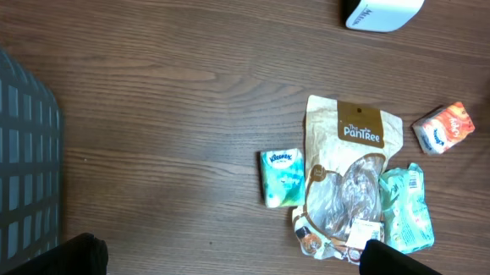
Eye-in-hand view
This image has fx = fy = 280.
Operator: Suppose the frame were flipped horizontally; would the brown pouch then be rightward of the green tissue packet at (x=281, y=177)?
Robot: no
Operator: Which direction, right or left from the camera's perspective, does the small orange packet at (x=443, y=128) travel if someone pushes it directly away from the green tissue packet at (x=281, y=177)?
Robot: right
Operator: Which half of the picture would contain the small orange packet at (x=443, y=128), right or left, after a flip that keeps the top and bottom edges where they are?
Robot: left
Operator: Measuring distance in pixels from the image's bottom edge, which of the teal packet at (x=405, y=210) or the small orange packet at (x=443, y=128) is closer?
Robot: the teal packet
